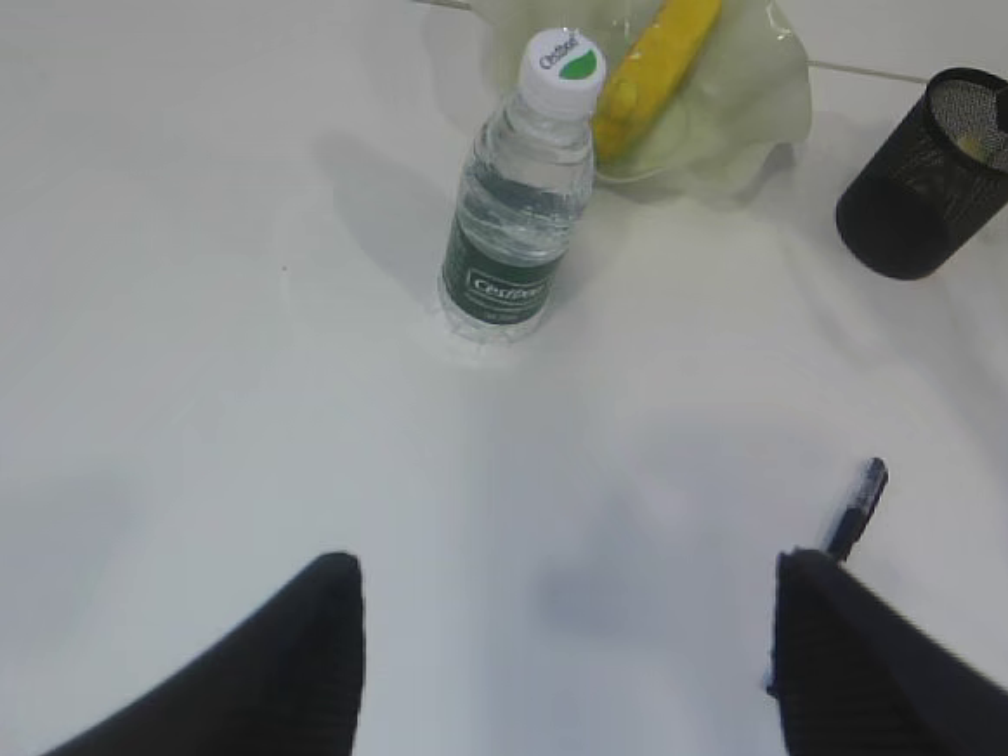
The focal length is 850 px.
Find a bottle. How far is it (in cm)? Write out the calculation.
Location: (526, 186)
Edge pixels: (466, 161), (584, 209)
Size in pixels = √((584 − 466)² + (209 − 161)²) = 127 px
Physical size ≈ 5.5 cm
Distance from the camera = focal length × physical size ÷ size in pixels = 850 × 5.5 ÷ 127 = 36.8 cm
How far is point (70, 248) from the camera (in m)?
0.43
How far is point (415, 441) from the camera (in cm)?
42.5
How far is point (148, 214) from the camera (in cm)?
44.7
